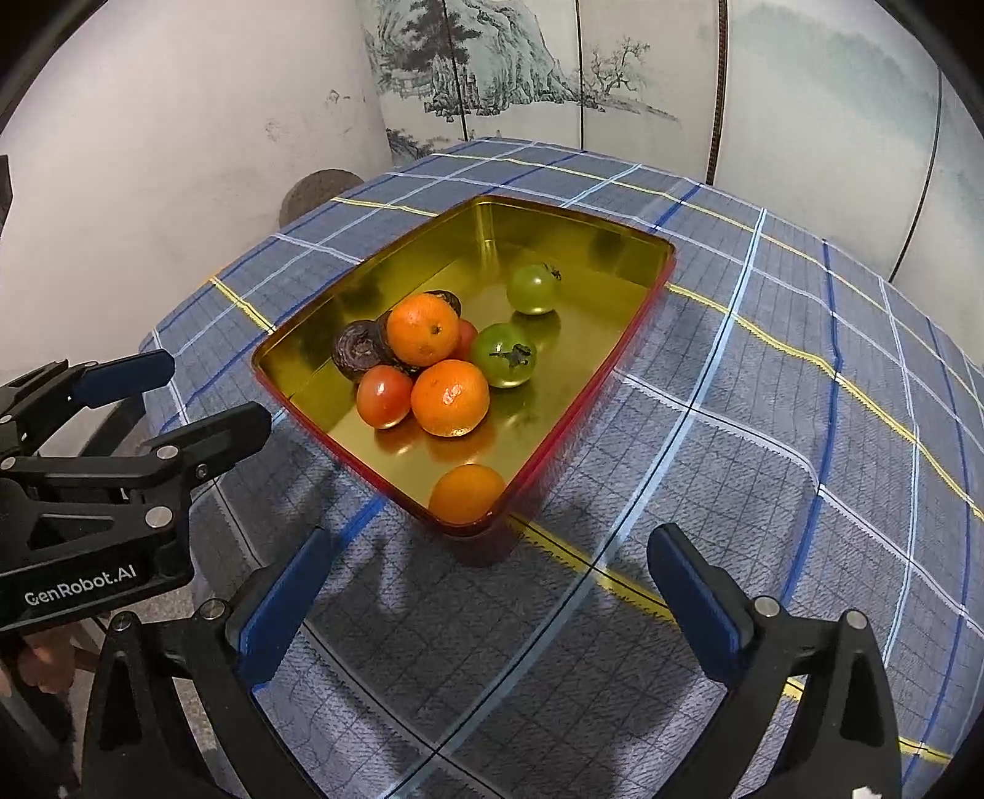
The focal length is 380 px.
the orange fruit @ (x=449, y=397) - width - 4.0 cm
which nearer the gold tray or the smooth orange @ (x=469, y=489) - The smooth orange
